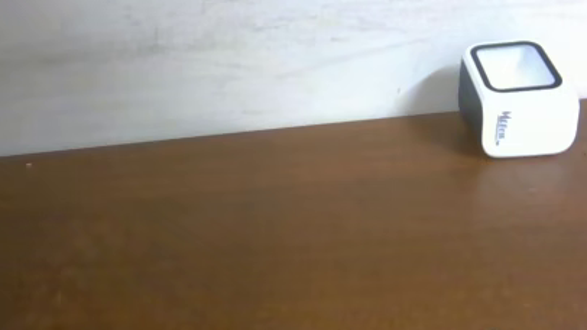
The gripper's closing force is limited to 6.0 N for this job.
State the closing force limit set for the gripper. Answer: 6.0 N
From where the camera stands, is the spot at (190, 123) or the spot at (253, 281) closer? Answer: the spot at (253, 281)
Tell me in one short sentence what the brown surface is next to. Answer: The brown surface is next to a pale, whitish wall-like surface.
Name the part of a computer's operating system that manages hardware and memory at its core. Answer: The kernel
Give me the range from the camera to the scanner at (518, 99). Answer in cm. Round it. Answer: ~49 centimetres
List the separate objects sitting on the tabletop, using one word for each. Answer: Scanner
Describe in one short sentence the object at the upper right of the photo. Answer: It is a boxy white and dark device with a black-rimmed square window, which looks like a scanner.
